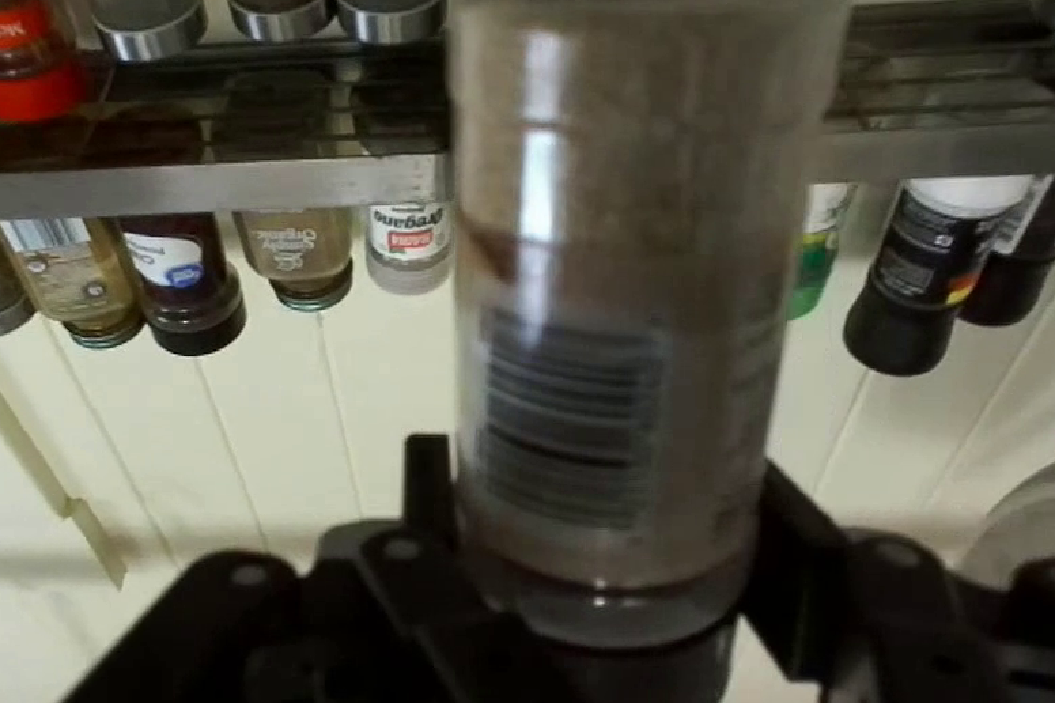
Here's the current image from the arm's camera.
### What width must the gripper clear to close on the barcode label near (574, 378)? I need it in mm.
roughly 22 mm

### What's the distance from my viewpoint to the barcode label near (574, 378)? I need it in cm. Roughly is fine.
roughly 12 cm

